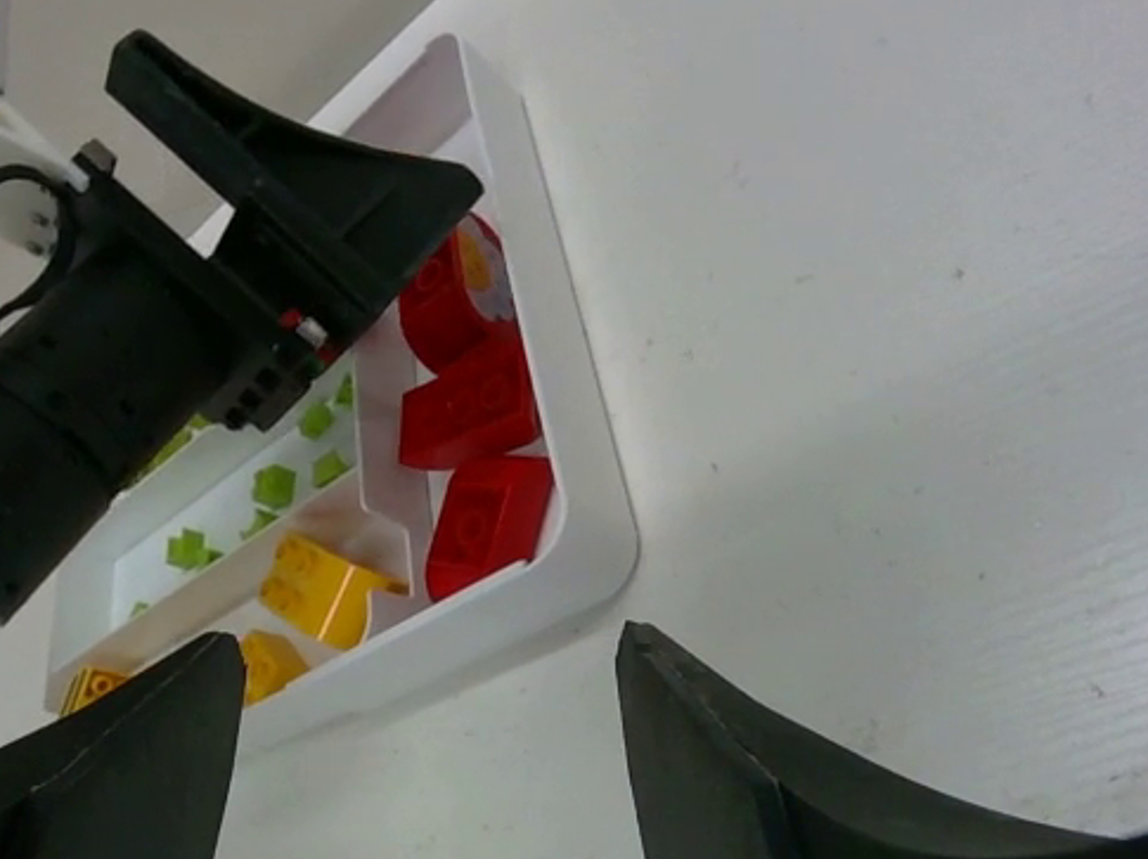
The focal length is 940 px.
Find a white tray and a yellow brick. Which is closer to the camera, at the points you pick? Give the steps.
White tray: at (448, 107), depth ≈ 43.9 cm
Yellow brick: at (318, 590), depth ≈ 35.2 cm
Comparison: 35.2 < 43.9
Answer: yellow brick
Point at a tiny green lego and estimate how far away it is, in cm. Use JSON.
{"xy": [275, 479], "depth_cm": 44.7}
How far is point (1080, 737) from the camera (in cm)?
21.2
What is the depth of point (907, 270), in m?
0.274
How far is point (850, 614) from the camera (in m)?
0.256
